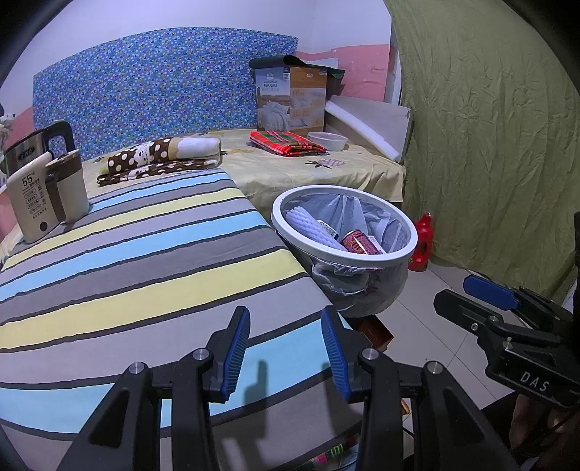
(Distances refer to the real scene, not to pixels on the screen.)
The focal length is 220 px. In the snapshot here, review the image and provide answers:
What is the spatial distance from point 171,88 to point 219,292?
4.879 ft

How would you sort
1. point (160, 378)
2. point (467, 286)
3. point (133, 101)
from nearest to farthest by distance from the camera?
point (160, 378) → point (467, 286) → point (133, 101)

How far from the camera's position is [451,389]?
0.048 m

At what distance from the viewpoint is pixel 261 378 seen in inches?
5.74

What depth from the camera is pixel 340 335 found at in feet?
0.290

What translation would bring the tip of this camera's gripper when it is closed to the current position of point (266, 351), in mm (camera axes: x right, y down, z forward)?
(-17, 42, 33)

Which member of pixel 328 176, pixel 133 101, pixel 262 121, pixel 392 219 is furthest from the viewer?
pixel 262 121

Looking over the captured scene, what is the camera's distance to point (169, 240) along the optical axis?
0.267 metres

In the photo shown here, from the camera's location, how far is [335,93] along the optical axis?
47.98 inches

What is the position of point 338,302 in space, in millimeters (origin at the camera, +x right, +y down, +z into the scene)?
(68, 67, 298)

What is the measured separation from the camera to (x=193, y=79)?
101.1 cm

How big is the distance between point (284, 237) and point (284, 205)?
10.2 centimetres

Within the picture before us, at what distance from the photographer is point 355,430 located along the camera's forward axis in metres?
0.114

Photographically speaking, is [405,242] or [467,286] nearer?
[467,286]

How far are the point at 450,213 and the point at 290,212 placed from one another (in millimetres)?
958

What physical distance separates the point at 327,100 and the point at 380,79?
0.414 m

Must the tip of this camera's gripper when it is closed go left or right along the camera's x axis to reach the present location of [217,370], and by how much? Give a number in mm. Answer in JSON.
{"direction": "left", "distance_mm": 25}

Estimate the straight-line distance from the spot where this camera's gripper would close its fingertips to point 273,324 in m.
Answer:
0.062

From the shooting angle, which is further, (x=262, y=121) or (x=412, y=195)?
(x=262, y=121)

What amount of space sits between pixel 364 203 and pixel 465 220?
2.585 feet

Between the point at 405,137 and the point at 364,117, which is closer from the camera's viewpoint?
the point at 405,137

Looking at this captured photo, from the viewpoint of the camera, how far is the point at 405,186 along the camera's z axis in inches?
41.54

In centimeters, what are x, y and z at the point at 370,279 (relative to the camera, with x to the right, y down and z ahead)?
(10.8, 3.3, 27.9)

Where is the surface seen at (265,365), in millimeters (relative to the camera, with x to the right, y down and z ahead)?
(-17, 84, 154)

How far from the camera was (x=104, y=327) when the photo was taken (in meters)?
0.152

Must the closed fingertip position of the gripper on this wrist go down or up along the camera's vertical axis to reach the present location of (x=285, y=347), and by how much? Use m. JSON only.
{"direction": "down", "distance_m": 0.040}

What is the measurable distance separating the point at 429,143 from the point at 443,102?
0.786ft
